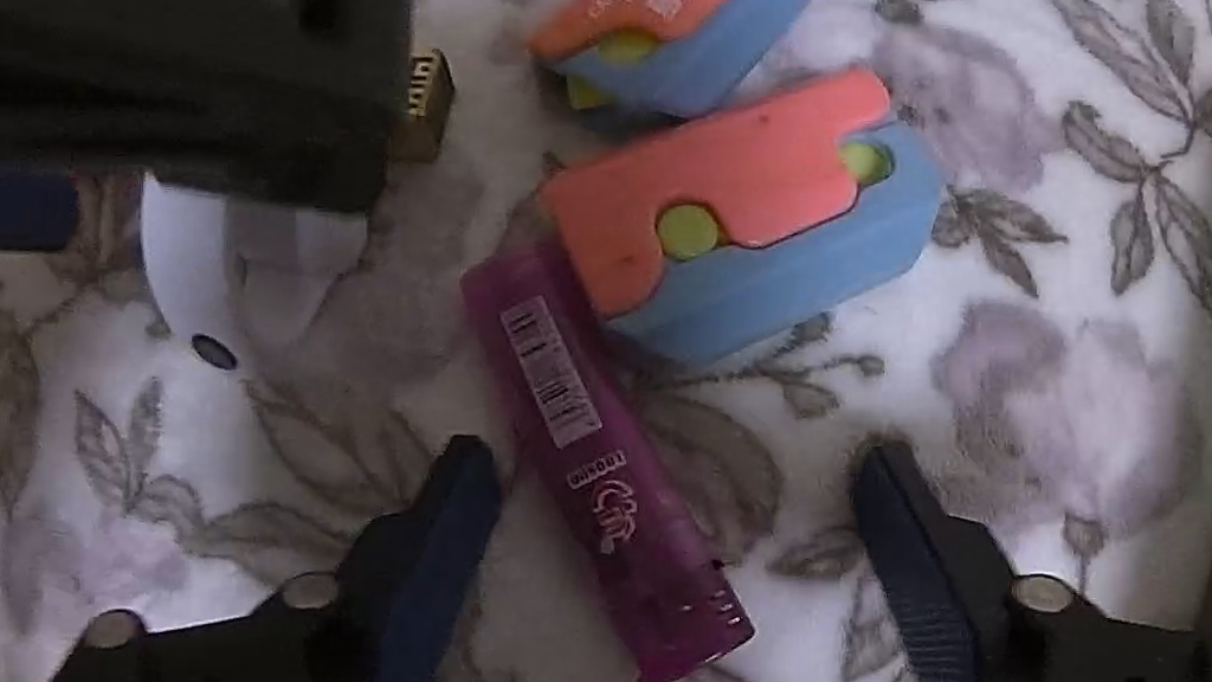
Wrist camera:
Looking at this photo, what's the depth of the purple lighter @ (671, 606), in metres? Its depth is about 0.102 m.
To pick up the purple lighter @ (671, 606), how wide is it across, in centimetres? Close to 1.8 cm.
